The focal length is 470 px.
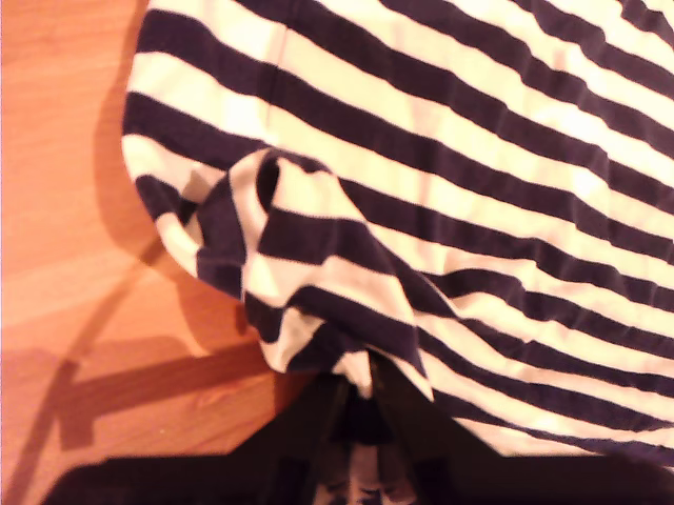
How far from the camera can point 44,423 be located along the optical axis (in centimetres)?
12.0

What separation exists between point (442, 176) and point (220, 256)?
0.248ft

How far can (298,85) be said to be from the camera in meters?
0.13

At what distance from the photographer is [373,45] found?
0.458 ft

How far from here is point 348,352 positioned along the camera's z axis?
115 millimetres

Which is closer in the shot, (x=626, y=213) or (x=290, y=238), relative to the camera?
(x=290, y=238)

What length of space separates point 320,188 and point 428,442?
0.07 metres

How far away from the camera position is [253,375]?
0.460 ft

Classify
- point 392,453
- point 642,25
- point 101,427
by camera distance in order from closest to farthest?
point 392,453
point 101,427
point 642,25

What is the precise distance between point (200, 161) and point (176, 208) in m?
0.01

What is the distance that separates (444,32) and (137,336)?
0.13 metres

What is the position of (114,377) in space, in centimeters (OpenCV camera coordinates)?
(-6.1, 3.0, 12.5)

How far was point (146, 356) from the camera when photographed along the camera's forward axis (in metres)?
0.13

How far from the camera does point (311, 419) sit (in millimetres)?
91

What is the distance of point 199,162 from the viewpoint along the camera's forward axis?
121mm

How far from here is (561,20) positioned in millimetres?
169

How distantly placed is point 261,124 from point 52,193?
0.177 ft

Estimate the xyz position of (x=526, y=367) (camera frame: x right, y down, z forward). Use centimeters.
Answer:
(6.2, 3.7, 16.9)

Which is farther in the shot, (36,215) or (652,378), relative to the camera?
(652,378)

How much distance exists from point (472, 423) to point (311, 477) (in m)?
0.10

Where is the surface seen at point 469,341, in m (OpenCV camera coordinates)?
(0.038, 0.025, 0.152)

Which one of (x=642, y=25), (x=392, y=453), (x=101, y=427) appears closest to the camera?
(x=392, y=453)

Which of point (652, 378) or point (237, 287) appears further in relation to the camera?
point (652, 378)
